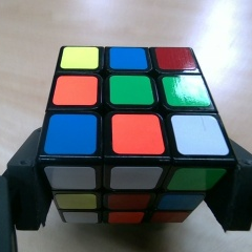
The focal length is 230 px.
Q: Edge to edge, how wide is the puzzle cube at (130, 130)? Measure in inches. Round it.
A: 2
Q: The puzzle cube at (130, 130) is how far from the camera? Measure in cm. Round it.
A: 7
